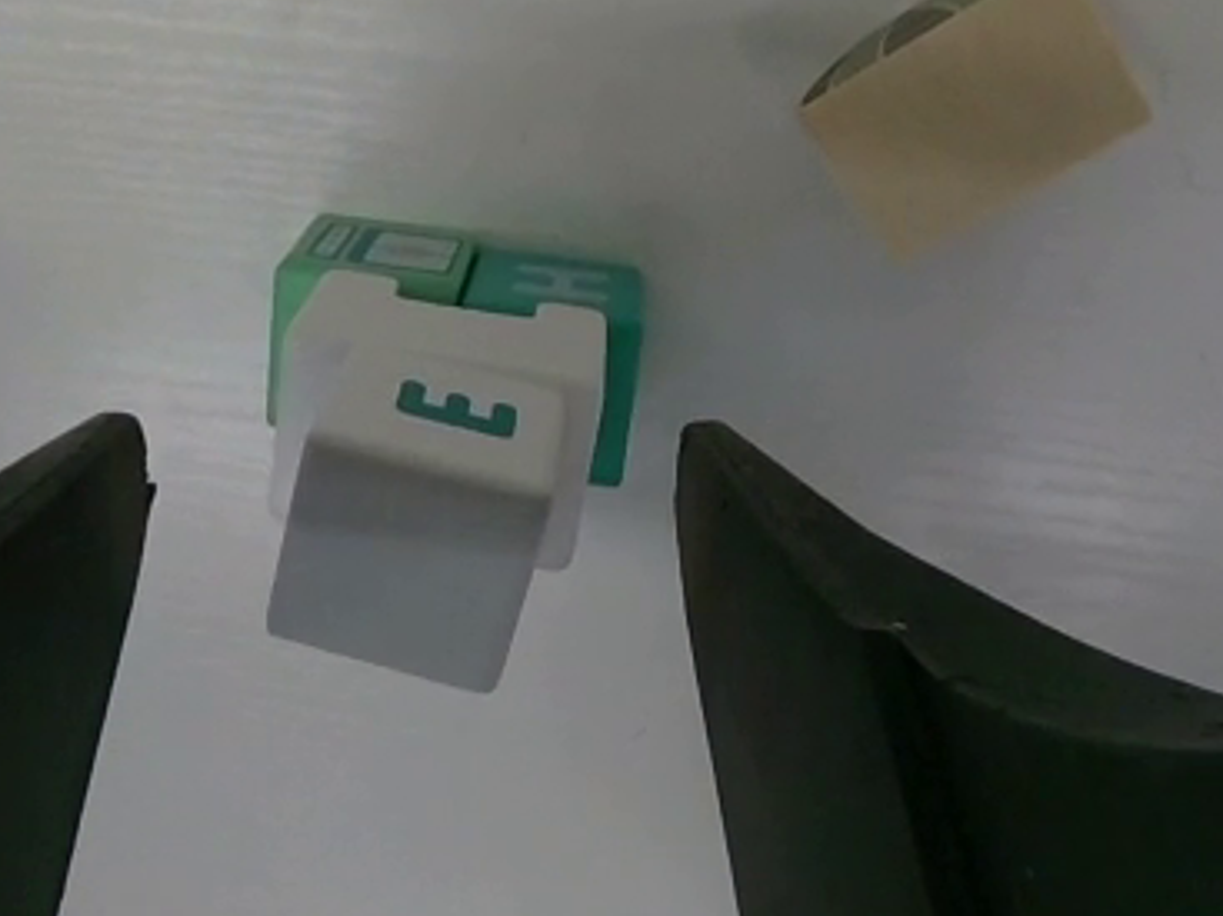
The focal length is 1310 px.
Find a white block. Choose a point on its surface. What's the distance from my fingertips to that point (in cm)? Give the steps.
Where the fingertips would meet: at (404, 451), depth ≈ 14.9 cm
White block: at (431, 458), depth ≈ 15.1 cm
Ahead = object depth − fingertip depth = 15.1 − 14.9 = 0.2 cm
Right of the fingertips ≈ 0.3 cm
Down from the fingertips ≈ 0.1 cm
Distance = √(ahead² + right² + down²) = √(0.2² + 0.3² + 0.1²) = 0.4 cm
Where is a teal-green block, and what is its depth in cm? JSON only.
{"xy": [511, 278], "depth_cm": 22.0}
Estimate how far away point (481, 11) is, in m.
0.222
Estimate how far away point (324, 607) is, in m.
0.149
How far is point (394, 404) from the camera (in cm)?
16.1
